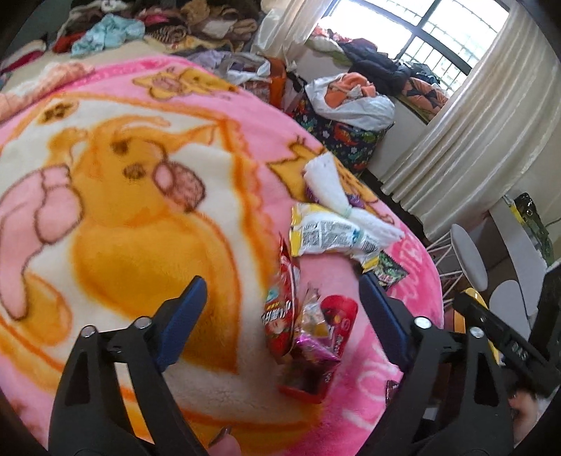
What depth does the camera see the surface at (234, 399) at?
about 104mm
Which is the far one, the surface at (361, 132) or the surface at (234, 146)?
the surface at (361, 132)
For this photo, is the surface at (409, 253) or the surface at (343, 57) closer to the camera?
the surface at (409, 253)
Seen from the camera, which is farther off, the surface at (141, 149) or the surface at (427, 212)?
the surface at (427, 212)
